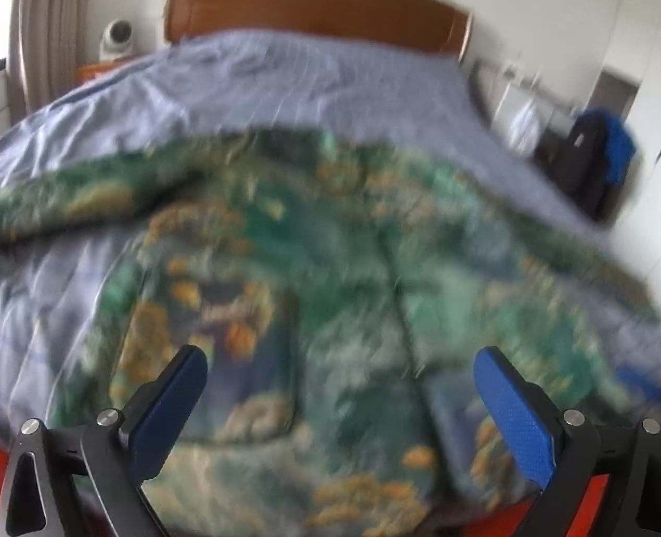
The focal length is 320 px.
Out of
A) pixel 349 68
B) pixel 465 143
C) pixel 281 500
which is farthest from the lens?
pixel 349 68

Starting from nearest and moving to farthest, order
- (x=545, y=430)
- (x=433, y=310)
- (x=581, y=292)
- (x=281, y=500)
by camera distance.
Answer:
(x=545, y=430) < (x=281, y=500) < (x=433, y=310) < (x=581, y=292)

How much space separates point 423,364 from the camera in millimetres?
257

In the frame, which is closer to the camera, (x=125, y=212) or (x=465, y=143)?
(x=125, y=212)

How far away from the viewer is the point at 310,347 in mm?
252

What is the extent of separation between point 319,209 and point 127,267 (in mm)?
234

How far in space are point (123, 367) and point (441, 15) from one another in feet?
6.837

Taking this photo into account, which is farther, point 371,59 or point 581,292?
point 371,59

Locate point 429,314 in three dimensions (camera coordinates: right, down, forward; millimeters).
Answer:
(96, 45, 298)

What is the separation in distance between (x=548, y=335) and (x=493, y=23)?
2095mm

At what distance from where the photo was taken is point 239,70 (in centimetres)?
94.5

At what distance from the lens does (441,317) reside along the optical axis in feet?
0.973

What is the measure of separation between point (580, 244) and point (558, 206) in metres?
0.160

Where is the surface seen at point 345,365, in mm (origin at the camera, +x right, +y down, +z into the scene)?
(12, 76, 245)

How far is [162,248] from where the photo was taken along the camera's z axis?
284 mm

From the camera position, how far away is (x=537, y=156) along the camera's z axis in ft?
5.487

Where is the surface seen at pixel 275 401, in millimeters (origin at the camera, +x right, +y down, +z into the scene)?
(-39, 95, 213)

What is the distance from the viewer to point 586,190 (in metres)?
1.485

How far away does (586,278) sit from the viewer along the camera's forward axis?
42.8 centimetres

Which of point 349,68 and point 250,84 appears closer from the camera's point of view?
point 250,84

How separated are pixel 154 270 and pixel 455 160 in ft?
2.167

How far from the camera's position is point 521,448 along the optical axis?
68mm

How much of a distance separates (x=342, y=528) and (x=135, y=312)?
0.227 metres
